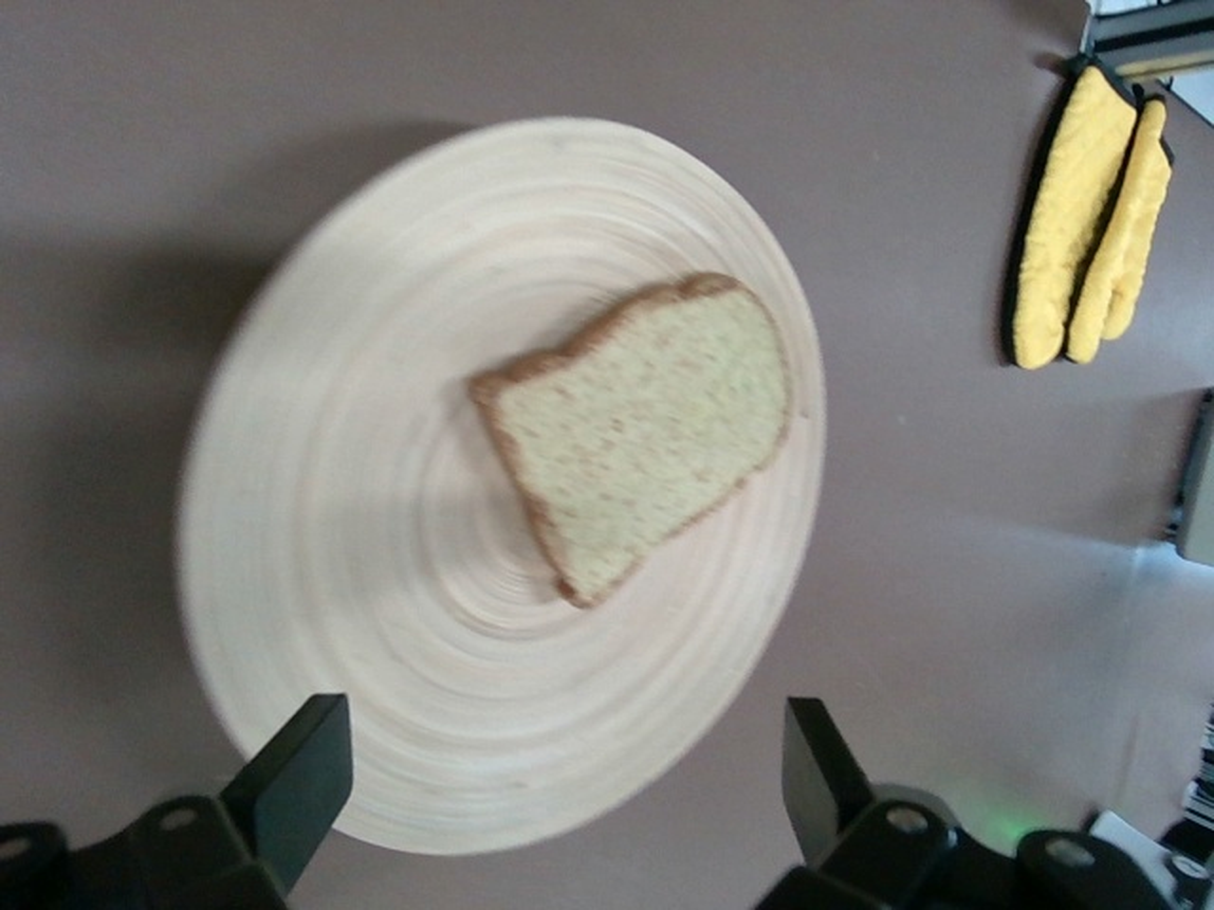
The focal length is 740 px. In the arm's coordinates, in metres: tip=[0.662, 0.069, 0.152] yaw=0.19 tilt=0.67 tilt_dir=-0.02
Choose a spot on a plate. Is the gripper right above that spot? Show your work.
Plate: pixel (361, 560)
Going straight down, the gripper lands at: (355, 572)
Gap right in the picture ≈ 0.003 m
Gap up in the picture ≈ 0.004 m
Picture right, in the arm's axes = (cos(yaw), sin(yaw)) = (cos(0.19), sin(0.19)) = (0.982, 0.189)
Picture up, in the arm's axes = (-sin(yaw), cos(yaw)) = (-0.189, 0.982)
Move = gap right × picture right + gap up × picture up = 0.003 × (0.982, 0.189) + 0.004 × (-0.189, 0.982) = (0.002, 0.004) m
Target = tip + move = (0.662, 0.069) + (0.002, 0.004) = (0.664, 0.073) m
Distance to move = √(0.002² + 0.004²) = 0.004 m
Lined up (within 0.02 m)? 0.004 < 0.02, so yes
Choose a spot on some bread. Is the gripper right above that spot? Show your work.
Bread: pixel (626, 431)
Going straight down, the gripper lands at: (355, 572)
Gap right in the picture ≈ 0.115 m
Gap up in the picture ≈ 0.041 m
Picture right, in the arm's axes = (cos(yaw), sin(yaw)) = (cos(0.19), sin(0.19)) = (0.982, 0.189)
Picture up, in the arm's axes = (-sin(yaw), cos(yaw)) = (-0.189, 0.982)
Move = gap right × picture right + gap up × picture up = 0.115 × (0.982, 0.189) + 0.041 × (-0.189, 0.982) = (0.105, 0.062) m
Target = tip + move = (0.662, 0.069) + (0.105, 0.062) = (0.767, 0.131) m
Distance to move = √(0.105² + 0.062²) = 0.122 m
Lined up (within 0.02 m)? 0.122 ≥ 0.02, so no
